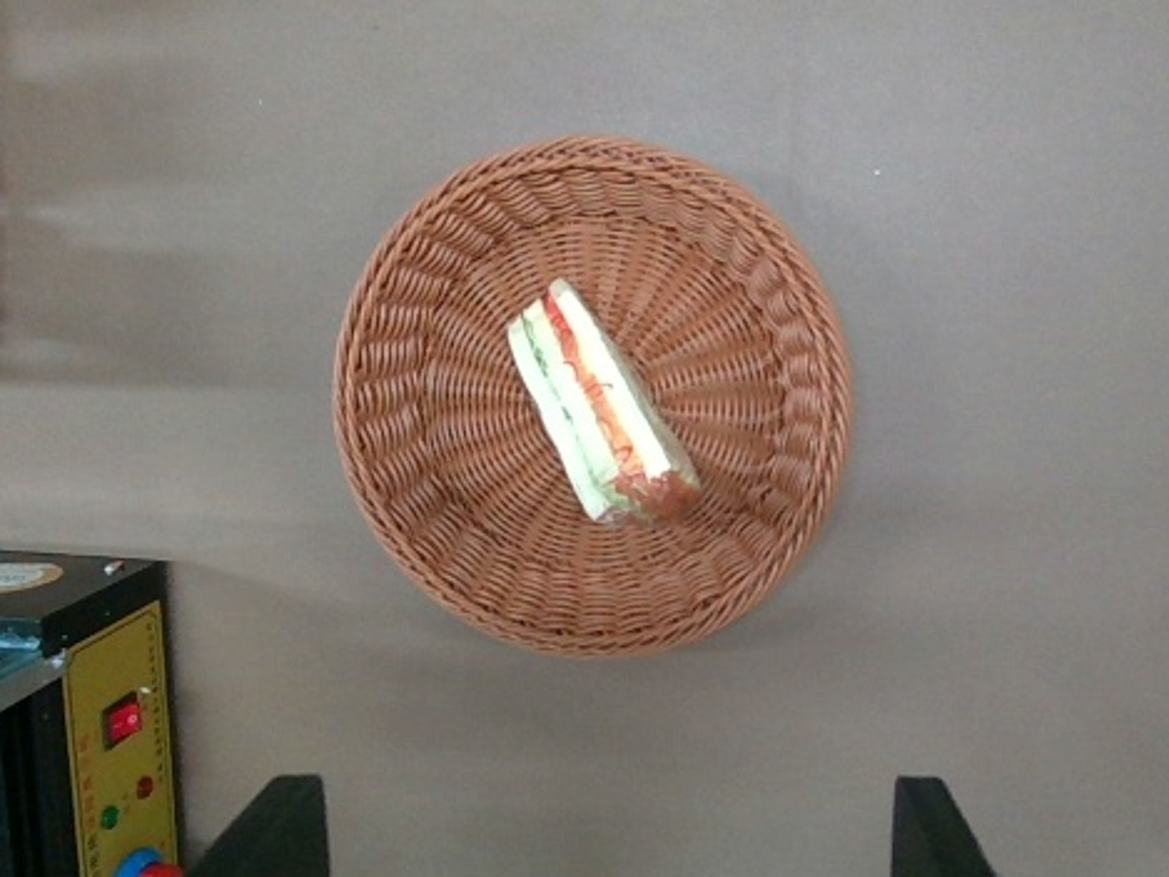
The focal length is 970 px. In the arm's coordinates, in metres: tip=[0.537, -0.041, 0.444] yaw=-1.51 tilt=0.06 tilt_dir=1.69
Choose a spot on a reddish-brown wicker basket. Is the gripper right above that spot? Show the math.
Reddish-brown wicker basket: at (696, 282)
Where the gripper would land: (706, 450)
Error right in the picture ≈ -0.006 m
Error up in the picture ≈ 0.100 m
Picture right, in the arm's axes = (cos(yaw), sin(yaw)) = (cos(-1.51), sin(-1.51)) = (0.061, -0.998)
Picture up, in the arm's axes = (-sin(yaw), cos(yaw)) = (0.998, 0.061)
Move = error right × picture right + error up × picture up = -0.006 × (0.061, -0.998) + 0.100 × (0.998, 0.061) = (0.099, 0.012) m
Target = tip + move = (0.537, -0.041) + (0.099, 0.012) = (0.636, -0.029) m
Length of the move = √(0.099² + 0.012²) = 0.100 m
Lined up (within 0.02 m)? 0.100 ≥ 0.02, so no
